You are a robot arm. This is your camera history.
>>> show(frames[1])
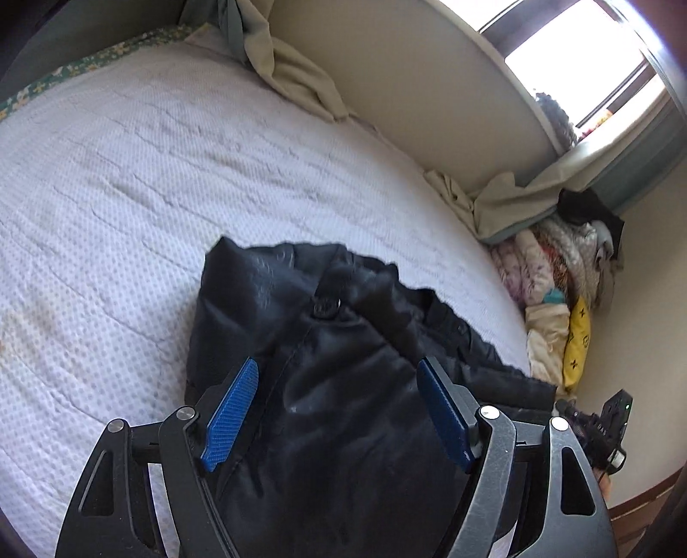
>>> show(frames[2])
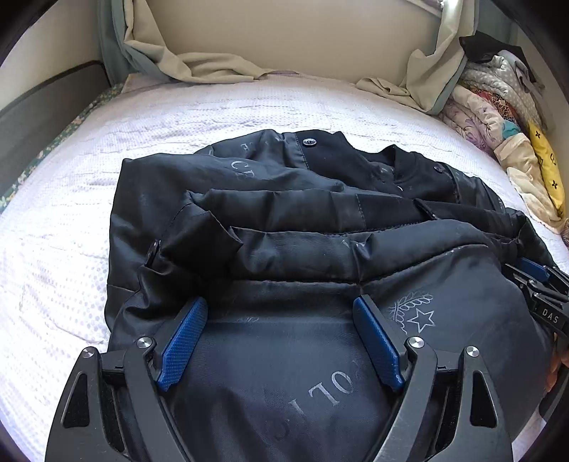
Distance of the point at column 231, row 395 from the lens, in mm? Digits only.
72
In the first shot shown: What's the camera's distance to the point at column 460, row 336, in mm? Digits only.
371
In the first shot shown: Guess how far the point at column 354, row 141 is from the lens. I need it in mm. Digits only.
587
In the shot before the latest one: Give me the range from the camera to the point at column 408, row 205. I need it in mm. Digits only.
572
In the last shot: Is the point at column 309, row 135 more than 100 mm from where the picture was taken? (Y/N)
Y.
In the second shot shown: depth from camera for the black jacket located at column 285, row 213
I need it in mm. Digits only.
129
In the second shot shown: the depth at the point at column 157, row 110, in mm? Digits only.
385
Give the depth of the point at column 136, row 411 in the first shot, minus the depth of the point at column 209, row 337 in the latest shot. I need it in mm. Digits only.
30
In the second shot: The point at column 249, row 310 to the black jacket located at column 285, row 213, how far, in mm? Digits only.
59
